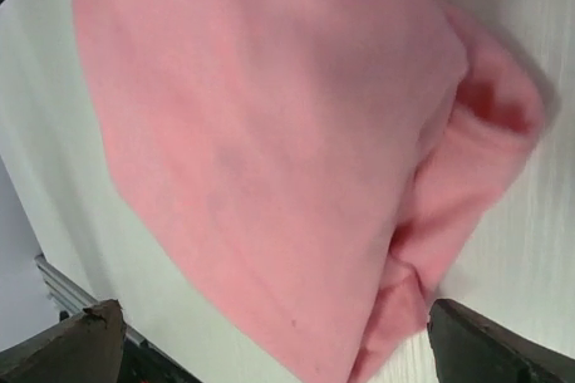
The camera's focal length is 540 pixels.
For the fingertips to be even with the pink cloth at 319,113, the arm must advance 3.5 inches.
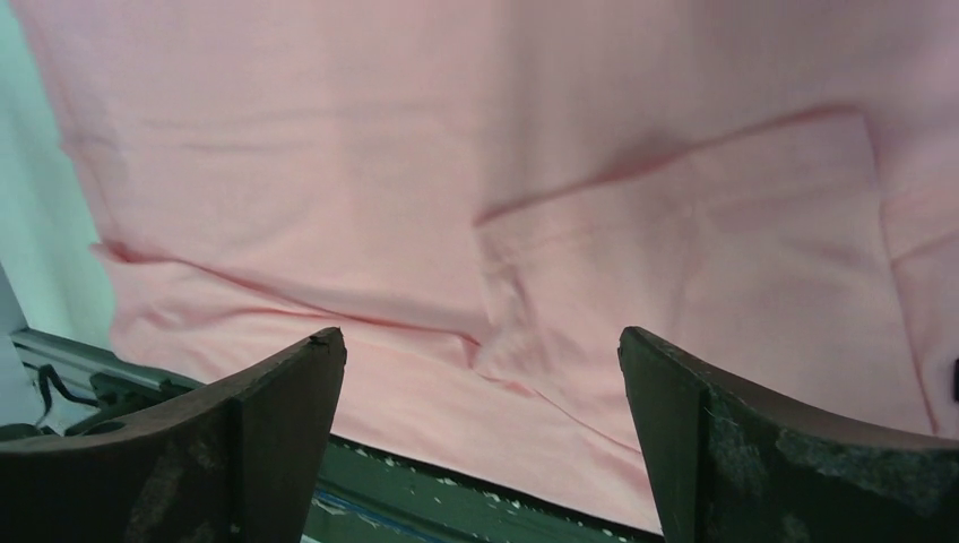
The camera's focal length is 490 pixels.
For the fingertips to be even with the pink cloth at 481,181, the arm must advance 4.3 inches.
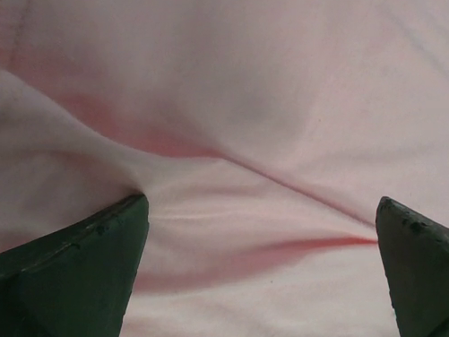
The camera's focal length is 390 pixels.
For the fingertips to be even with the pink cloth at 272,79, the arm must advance 1.8 inches.
